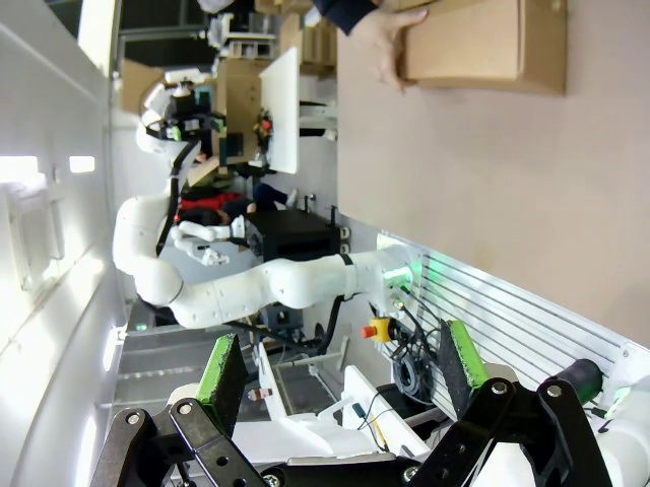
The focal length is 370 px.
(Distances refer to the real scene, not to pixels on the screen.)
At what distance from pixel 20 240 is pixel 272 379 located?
6.941 ft

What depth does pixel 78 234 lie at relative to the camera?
131.83 inches

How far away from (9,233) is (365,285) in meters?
2.309

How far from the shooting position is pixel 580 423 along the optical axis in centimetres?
7.3

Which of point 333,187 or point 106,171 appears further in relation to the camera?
point 106,171

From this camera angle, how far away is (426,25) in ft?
1.554

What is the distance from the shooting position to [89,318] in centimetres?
342.0

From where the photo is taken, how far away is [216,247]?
3.589m

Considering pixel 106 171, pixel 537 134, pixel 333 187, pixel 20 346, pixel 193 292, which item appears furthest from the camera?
pixel 106 171

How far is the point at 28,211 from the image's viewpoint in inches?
81.97

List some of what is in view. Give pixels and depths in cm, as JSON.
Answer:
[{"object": "box", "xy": [478, 46], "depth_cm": 38.8}]

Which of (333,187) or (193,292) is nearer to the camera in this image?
(193,292)

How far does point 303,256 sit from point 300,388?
5.290ft

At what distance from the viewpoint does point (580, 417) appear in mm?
75

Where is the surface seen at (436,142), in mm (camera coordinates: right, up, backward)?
(206, 202, -650)

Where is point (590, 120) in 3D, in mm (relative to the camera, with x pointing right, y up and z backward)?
(327, 162, -355)

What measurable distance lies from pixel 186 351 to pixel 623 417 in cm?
484.6

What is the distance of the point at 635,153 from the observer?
0.999 ft
